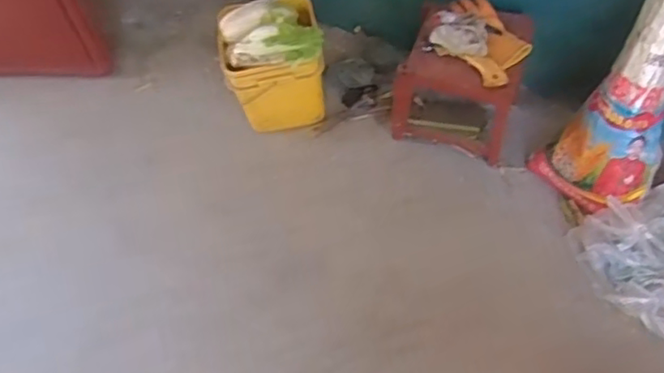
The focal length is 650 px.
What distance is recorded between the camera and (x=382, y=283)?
1.583 m

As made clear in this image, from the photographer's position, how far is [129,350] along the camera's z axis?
149.8cm

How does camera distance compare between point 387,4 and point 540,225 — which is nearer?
point 540,225

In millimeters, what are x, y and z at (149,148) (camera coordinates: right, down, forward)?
(-482, -100, 1802)

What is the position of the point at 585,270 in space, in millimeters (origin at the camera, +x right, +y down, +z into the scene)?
(620, 205, 1519)

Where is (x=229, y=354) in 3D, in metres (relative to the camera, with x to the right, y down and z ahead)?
(-0.226, 0.381, 1.492)

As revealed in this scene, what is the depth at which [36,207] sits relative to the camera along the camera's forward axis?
5.576ft

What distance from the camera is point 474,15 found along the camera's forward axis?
5.074 ft

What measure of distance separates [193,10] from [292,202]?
2.885 ft

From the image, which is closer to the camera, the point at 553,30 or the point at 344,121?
the point at 553,30

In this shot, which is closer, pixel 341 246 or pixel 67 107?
pixel 341 246

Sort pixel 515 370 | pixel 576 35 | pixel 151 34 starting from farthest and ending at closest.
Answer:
pixel 151 34, pixel 576 35, pixel 515 370

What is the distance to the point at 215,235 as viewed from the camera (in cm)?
162.2

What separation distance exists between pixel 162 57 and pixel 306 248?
0.844 m

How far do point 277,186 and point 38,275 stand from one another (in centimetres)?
59.8

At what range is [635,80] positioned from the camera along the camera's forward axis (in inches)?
53.04

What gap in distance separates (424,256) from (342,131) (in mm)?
484

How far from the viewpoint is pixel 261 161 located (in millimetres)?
1818

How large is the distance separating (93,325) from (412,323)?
2.395 feet

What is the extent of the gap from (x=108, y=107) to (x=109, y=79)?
0.135 meters

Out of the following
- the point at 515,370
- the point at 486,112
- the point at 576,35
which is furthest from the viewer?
the point at 486,112

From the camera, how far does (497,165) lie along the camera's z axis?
1.719 meters

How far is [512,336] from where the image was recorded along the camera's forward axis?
1.456 metres
